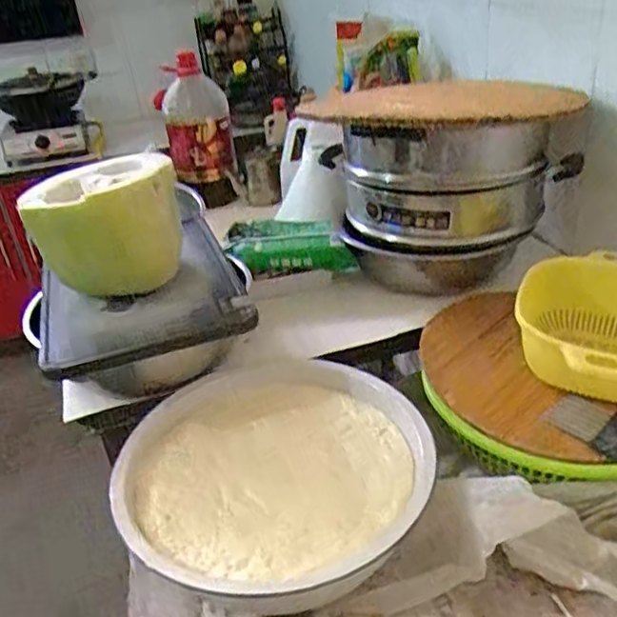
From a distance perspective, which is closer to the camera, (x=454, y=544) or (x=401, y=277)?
(x=454, y=544)

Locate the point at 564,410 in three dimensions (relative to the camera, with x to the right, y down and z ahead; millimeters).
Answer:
(335, 134, 812)

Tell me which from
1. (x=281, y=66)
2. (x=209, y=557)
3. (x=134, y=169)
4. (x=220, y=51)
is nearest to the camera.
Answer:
(x=209, y=557)

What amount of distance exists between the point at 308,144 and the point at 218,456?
0.70 meters

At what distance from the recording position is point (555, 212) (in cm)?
103.2

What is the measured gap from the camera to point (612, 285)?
0.91 metres

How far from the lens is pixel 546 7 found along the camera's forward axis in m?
1.02

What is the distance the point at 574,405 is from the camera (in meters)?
0.81

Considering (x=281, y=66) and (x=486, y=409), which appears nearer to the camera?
(x=486, y=409)

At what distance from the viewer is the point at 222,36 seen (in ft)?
6.54

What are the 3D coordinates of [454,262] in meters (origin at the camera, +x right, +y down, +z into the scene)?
(0.245, -0.077, 1.039)

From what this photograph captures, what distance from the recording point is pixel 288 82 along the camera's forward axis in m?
2.52

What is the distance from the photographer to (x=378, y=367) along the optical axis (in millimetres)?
1031

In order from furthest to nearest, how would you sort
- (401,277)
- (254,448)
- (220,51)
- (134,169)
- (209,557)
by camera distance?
(220,51) > (401,277) > (134,169) > (254,448) > (209,557)

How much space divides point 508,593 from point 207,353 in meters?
0.48

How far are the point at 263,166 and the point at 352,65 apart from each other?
0.33 meters

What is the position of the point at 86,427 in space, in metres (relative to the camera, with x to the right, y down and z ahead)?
(-0.326, 0.174, 0.908)

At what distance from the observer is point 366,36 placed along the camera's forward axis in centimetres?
137.2

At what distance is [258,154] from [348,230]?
49.7cm

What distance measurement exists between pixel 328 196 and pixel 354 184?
0.21m

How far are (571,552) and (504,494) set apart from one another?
0.324 ft

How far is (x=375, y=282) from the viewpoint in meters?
1.11

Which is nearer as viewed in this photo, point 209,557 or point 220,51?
point 209,557
